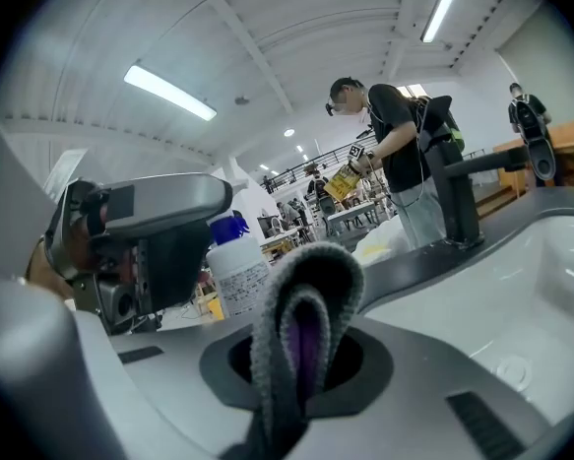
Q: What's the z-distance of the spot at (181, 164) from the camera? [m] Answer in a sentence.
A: Its depth is about 2.67 metres.
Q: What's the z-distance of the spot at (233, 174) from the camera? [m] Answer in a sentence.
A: Its depth is about 2.80 metres.
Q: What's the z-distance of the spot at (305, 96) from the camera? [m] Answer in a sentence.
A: Its depth is about 2.10 metres.
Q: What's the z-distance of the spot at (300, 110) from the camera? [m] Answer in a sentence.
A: Its depth is about 2.25 metres.
